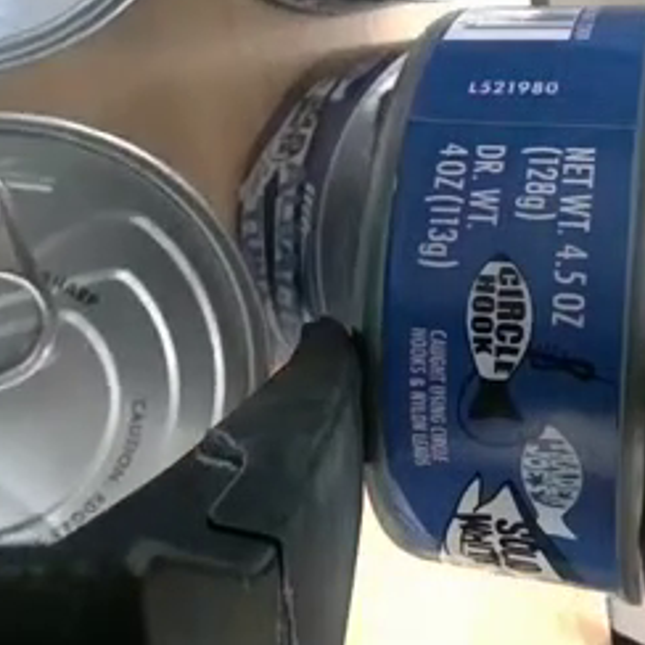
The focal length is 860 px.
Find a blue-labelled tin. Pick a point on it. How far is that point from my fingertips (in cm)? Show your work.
Where the fingertips would meet: at (505, 368), depth: about 10.9 cm
Blue-labelled tin: at (516, 244), depth: about 9.4 cm
Ahead = object depth - fingertip depth = 9.4 - 10.9 = -1.5 cm
Right of the fingertips: about 0.0 cm
Down from the fingertips: about -1.6 cm
Total distance = sqrt(ahead^2 + right^2 + down^2) = sqrt((-1.5)^2 + 0.0^2 + (-1.6)^2) = 2.2 cm
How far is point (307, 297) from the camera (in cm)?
15.5
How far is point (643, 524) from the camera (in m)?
0.090
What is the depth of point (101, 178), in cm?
12.8
